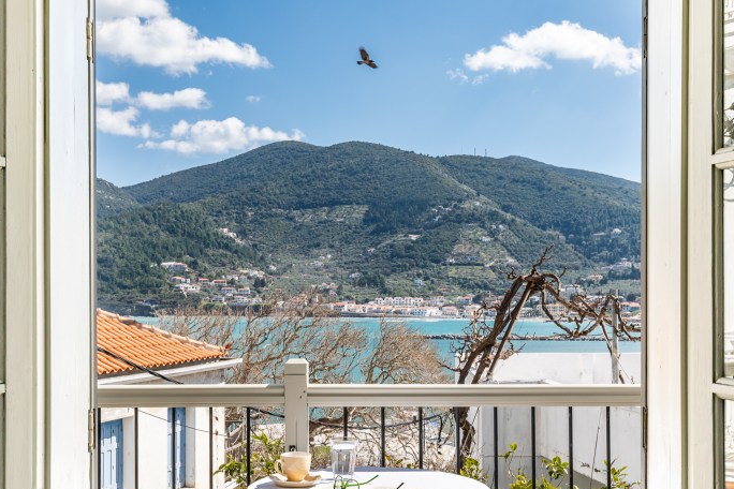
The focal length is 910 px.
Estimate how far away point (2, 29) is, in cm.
162.0
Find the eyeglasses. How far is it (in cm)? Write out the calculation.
Position in the image: (356, 485)
Endpoints: (334, 484), (400, 488)
Size in pixels = √((400 − 334)² + (488 − 484)²) = 66 px
Real size ≈ 17.8 cm
Depth = focal length × real size / size in pixels = 910 × 17.8 / 66 = 245.4 cm
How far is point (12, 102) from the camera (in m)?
1.62
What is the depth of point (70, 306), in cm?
168.7
